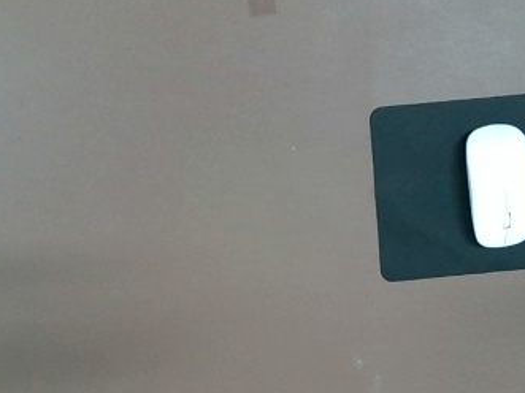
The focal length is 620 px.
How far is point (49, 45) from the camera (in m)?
0.549
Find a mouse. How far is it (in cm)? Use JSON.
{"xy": [502, 186], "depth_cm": 54.7}
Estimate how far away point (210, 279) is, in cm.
57.4
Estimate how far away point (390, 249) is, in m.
0.572
